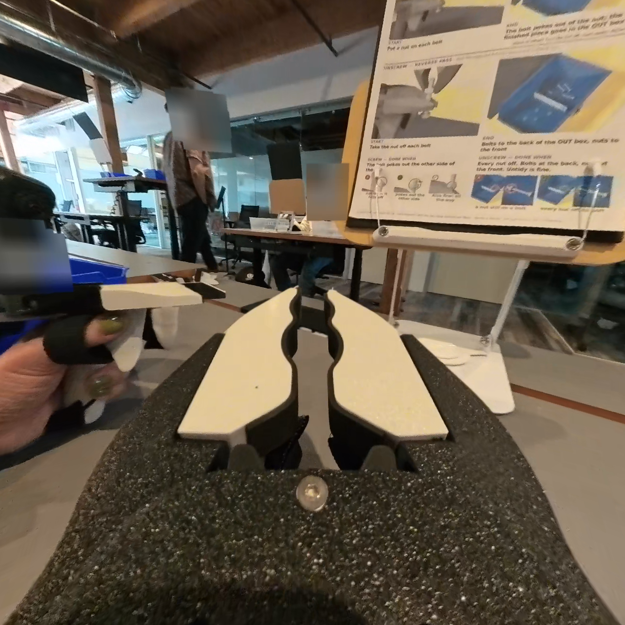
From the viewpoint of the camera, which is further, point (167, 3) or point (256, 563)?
point (167, 3)

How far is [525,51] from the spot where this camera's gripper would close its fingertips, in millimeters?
397

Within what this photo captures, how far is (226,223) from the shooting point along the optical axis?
472.0 centimetres

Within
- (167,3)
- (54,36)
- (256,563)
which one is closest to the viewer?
(256,563)

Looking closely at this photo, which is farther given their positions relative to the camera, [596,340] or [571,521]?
[596,340]

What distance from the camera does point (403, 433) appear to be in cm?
6.2

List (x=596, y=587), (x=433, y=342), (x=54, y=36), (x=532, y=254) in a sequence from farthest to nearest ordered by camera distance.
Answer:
(x=54, y=36)
(x=433, y=342)
(x=532, y=254)
(x=596, y=587)

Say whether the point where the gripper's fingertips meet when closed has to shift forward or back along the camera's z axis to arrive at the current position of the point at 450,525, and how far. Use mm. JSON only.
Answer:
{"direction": "back", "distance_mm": 98}

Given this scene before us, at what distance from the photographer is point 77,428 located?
8.59 inches

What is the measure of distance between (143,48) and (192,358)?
6.16m

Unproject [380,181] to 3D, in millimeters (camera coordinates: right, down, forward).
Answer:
(89, -173, 347)

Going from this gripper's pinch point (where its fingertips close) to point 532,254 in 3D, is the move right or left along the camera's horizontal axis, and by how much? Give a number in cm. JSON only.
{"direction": "right", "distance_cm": 24.5}

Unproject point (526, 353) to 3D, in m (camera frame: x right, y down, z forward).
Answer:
(0.330, 0.063, 0.404)

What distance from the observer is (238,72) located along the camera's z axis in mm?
4059

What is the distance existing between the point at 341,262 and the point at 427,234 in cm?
223.7

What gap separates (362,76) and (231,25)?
206.9cm

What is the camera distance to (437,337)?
429 mm

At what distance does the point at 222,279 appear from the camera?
2.446 feet

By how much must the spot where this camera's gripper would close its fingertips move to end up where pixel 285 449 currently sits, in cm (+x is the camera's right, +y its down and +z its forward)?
(-2.1, 11.9, 6.5)

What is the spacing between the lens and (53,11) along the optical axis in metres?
3.17

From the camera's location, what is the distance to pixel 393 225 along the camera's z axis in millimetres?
340

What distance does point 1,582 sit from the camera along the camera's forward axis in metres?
0.13

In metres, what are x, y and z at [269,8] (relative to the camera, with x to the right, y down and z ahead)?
(-0.549, -3.841, 3.311)

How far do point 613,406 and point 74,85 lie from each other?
6099 mm

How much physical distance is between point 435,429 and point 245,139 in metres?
5.43

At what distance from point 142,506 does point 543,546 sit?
7.2 cm

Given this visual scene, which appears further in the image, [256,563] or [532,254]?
[532,254]
